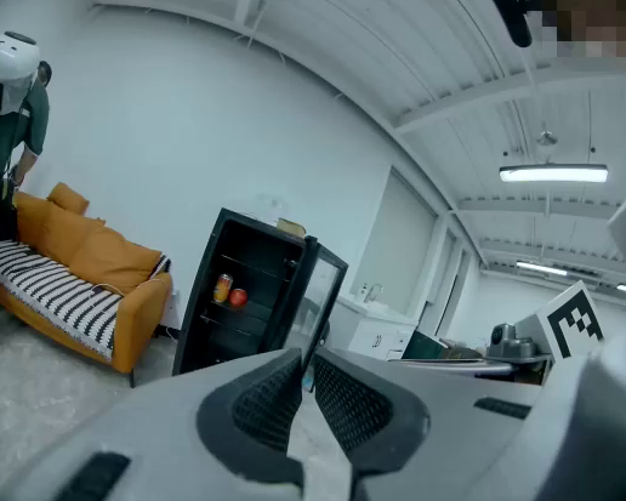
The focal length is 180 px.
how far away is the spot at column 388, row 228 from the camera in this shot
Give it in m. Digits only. 2.32
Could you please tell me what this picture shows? It shows a tilted, wide-angle view from a robot's gripper of a bright room with an orange sofa, an open black mini fridge and a white counter with a sink.
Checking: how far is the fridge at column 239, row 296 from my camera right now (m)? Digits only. 0.74
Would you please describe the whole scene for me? The view is a tilted room with pale walls and a white ceiling with beams and strip lights, seen past the dark jaws of a gripper. An orange sofa with a black and white striped cover is on the left, with a person in a dark green top and something white at head height beside it. A black mini fridge stands open near the middle, and on the right there are a white counter with a faucet, a cluttered surface and a black and white square marker.
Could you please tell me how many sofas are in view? There is one sofa in view.
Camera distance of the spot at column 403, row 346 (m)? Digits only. 1.83
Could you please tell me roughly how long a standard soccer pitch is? About 105 meters.
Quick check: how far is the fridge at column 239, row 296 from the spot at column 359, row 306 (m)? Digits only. 1.03
